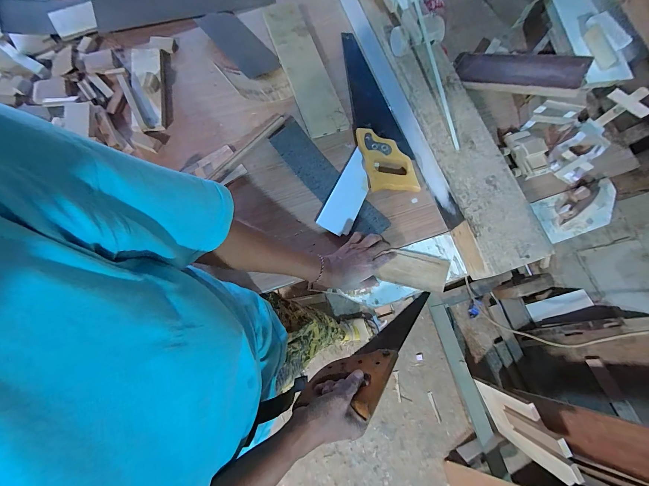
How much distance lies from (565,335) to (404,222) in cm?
97.5

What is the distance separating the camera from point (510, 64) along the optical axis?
1.888 ft

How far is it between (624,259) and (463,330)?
0.60 metres

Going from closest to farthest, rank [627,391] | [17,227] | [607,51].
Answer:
[17,227], [607,51], [627,391]

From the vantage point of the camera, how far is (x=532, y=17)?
0.67m

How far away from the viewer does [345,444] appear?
3.656ft

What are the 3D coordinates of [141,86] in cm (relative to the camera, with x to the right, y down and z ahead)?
(-37.4, -32.2, 57.3)

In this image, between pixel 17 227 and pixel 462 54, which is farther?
pixel 462 54

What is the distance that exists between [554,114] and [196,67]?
76.9cm

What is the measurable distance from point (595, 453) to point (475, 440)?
1.203 feet

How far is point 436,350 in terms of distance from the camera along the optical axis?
1215 mm

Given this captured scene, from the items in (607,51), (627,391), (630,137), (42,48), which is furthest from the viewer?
(627,391)

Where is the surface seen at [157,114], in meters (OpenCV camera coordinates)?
(-0.342, -0.264, 0.572)

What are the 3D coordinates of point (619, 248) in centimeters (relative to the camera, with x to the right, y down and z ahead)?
(94.5, 1.6, 89.6)

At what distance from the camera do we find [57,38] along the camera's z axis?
632 mm

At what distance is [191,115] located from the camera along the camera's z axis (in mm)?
599

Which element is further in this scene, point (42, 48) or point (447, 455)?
point (447, 455)

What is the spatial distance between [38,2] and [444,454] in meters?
1.86

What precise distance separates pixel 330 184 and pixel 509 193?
0.32m

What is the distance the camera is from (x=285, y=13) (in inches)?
25.50

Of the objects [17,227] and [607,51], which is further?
[607,51]

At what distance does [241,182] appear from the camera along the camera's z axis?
1.847 feet

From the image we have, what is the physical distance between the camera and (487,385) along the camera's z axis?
1019 millimetres
